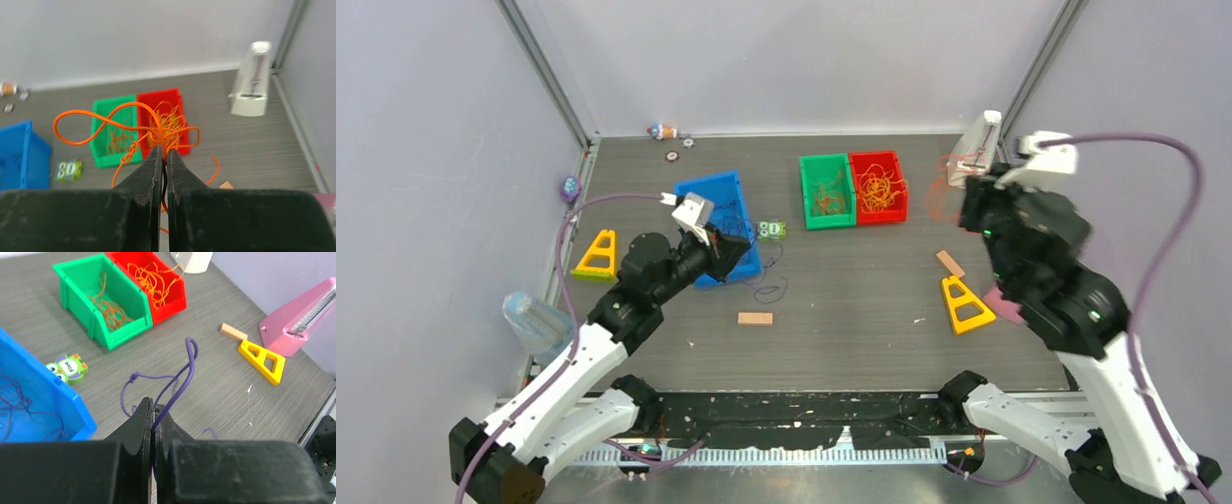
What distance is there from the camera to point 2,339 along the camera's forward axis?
27.4 centimetres

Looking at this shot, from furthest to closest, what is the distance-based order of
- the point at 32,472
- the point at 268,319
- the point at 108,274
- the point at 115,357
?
the point at 268,319 > the point at 108,274 > the point at 115,357 > the point at 32,472

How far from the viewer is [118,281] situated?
1.557 ft

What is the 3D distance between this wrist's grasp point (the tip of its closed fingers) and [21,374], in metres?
0.271

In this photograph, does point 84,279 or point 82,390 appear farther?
point 84,279

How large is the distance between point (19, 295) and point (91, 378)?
0.774 ft

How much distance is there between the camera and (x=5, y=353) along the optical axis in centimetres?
30.3

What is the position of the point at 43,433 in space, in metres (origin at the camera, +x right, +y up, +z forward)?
(-0.190, -0.084, 0.335)

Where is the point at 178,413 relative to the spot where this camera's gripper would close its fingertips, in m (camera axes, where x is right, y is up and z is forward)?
(0.030, -0.050, 0.288)

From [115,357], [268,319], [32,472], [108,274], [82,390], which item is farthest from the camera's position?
[268,319]

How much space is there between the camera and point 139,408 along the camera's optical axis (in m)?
0.123

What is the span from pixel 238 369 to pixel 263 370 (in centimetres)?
6.6

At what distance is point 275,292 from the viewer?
0.728 meters

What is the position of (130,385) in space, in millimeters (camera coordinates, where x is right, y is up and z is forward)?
(-72, -15, 432)

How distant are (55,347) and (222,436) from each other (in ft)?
1.189

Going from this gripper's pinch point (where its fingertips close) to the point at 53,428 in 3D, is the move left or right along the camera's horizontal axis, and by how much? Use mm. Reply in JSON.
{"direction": "left", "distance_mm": 170}

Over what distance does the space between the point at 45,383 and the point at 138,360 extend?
21.3 centimetres

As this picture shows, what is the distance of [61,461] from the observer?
32 mm

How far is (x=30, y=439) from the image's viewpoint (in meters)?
0.325

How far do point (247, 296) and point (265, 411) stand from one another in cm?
40.2

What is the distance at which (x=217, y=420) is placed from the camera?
46.1cm

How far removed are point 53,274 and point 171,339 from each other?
309 millimetres

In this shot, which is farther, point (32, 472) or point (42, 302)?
point (42, 302)

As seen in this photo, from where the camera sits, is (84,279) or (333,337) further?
(333,337)

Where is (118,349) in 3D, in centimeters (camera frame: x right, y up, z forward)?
(-10.1, 5.8, 46.3)

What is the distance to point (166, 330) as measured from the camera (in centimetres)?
53.7

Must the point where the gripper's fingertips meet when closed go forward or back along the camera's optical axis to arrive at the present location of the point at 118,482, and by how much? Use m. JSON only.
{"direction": "back", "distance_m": 0.114}
